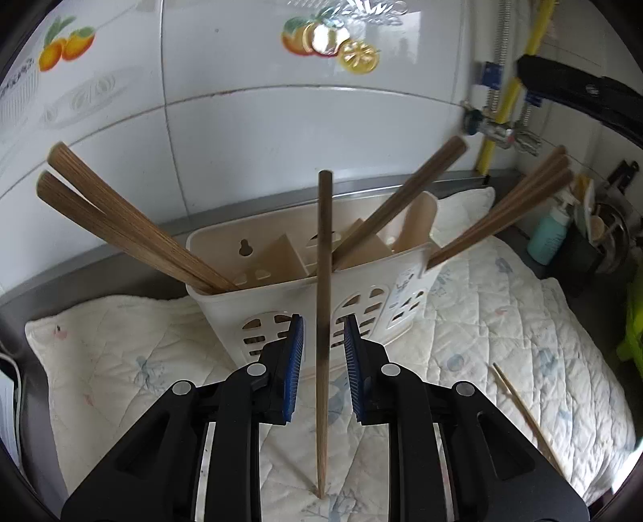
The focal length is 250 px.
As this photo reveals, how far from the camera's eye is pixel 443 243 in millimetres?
368

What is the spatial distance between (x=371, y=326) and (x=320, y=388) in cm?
9.0

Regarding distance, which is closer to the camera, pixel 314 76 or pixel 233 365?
pixel 314 76

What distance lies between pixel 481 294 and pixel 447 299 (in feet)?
0.20

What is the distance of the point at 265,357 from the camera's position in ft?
0.29

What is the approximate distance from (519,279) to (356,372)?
395 millimetres

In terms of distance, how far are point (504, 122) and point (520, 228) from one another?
279 mm

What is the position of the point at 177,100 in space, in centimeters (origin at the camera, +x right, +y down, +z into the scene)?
(-11.6, -12.7, 14.0)

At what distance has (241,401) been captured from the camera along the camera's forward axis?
0.205 ft

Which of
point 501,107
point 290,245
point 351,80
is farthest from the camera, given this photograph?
point 501,107

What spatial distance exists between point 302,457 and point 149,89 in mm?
324

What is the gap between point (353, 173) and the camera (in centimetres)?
27.0

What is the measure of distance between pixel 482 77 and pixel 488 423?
0.39m

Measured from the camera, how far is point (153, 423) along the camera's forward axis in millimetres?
48

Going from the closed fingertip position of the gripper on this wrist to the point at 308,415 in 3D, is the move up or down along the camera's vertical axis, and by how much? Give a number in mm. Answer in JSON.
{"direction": "down", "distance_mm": 104}

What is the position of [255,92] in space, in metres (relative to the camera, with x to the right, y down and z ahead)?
(-0.057, -0.140, 0.167)

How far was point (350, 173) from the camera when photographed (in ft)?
0.88

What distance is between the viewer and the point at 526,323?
0.26 metres

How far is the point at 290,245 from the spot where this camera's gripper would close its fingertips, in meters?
0.06

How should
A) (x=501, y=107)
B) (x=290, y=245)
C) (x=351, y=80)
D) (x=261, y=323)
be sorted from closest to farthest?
(x=261, y=323) < (x=290, y=245) < (x=351, y=80) < (x=501, y=107)

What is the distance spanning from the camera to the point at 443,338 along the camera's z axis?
25.1cm

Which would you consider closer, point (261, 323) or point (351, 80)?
point (261, 323)

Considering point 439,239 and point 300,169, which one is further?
point 439,239

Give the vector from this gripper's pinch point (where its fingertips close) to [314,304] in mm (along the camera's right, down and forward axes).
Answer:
(-5, -10, 7)

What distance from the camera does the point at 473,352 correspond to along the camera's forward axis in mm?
235

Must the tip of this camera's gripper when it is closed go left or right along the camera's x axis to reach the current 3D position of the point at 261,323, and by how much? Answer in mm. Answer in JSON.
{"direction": "left", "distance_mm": 36}

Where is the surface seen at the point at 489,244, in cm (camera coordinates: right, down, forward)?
(30.7, -2.9, 38.6)
